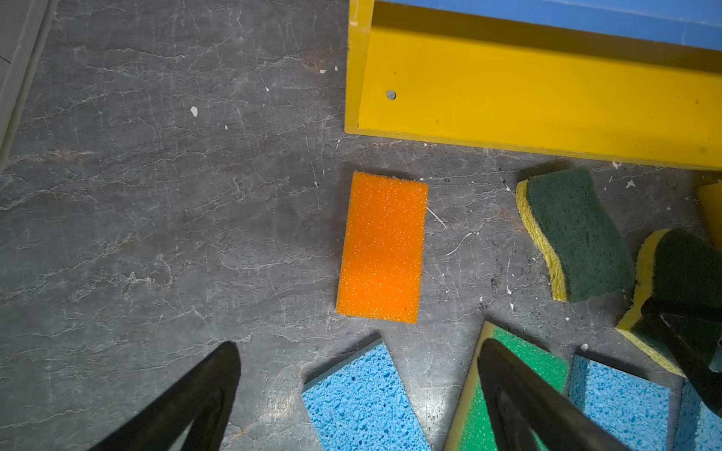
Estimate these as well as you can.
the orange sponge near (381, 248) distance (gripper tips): 12 cm
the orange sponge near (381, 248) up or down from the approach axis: down
